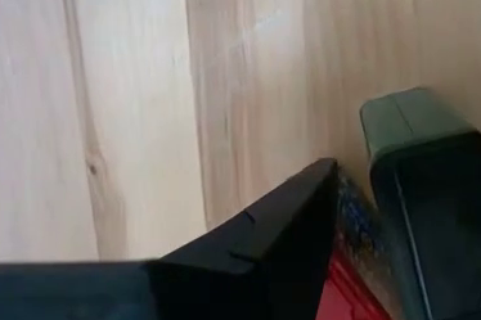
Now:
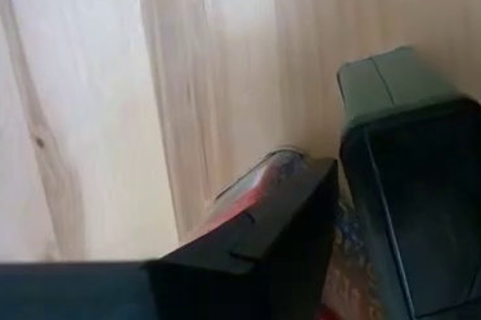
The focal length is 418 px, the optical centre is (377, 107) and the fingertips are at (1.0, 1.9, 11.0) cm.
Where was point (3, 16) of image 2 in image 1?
[73, 62]
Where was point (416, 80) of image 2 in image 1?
[431, 117]
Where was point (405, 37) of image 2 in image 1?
[421, 78]
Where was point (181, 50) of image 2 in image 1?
[222, 88]
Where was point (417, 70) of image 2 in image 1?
[432, 108]
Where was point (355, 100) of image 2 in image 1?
[377, 134]
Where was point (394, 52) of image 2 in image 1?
[411, 91]
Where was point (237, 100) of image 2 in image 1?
[269, 131]
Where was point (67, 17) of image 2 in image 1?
[126, 61]
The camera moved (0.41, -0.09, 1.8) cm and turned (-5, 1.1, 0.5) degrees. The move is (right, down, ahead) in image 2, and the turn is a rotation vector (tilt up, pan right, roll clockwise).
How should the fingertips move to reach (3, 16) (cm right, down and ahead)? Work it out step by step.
Same point in image 1: (73, 62)
Lens distortion: small
With the camera's turn undone = (73, 62) rotated by (5, -1.1, -0.5) degrees = (56, 27)
Parallax in x = 56 - 3 = 53 px
Pixels from centre = 56 - 377 = -321 px
Depth = (focal length * move right - pixels from centre * move ahead) / parallax = (418 * 0.41 - (-321) * 1.8) / 53 = (171.38 - (-577.8)) / 53 = 749.18 / 53 = 14.1 cm
Right of the camera: about -12.8 cm
Down from the camera: about -3.1 cm
Offset = (right, down, depth) - fingertips = (-12.8, -3.1, 14.1) - (1.0, 1.9, 11.0) = (-13.8, -5.0, 3.1) cm
Between the fingers? no
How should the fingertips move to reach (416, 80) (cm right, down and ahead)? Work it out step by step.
Same point in image 1: (431, 117)
Lens distortion: small
With the camera's turn undone = (431, 117) rotated by (5, -1.1, -0.5) degrees = (423, 80)
Parallax in x = 423 - 416 = 7 px, too small to triangulate
Estimated depth: about 10.3 cm
Right of the camera = (x - centre x) * depth / focal length = (416 - 377) * 10.3 / 418 = 1.0 cm
Down from the camera = (y - centre y) * depth / focal length = (80 - 107) * 10.3 / 418 = -0.7 cm
Offset = (right, down, depth) - fingertips = (1.0, -0.7, 10.3) - (1.0, 1.9, 11.0) = (0.0, -2.6, -0.7) cm
Between the fingers? no
